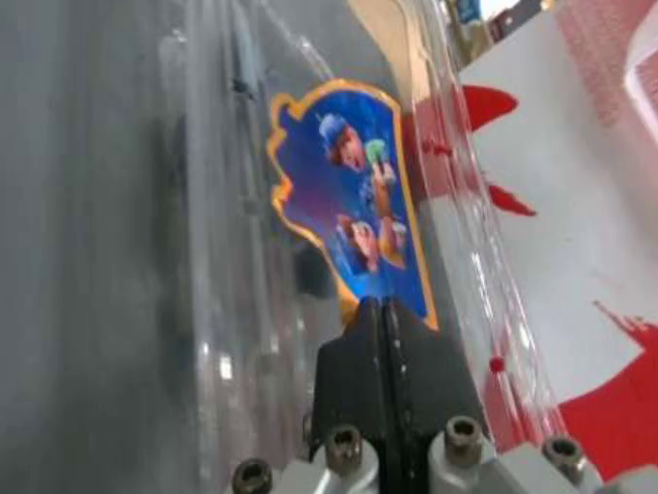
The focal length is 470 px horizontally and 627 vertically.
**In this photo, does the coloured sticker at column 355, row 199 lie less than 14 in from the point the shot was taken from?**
Yes.

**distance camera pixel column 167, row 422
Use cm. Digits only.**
11

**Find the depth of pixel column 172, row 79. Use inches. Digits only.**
7

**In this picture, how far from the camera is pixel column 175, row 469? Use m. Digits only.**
0.11

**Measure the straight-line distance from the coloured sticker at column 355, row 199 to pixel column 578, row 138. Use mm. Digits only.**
212

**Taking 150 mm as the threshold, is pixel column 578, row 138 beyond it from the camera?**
Yes.

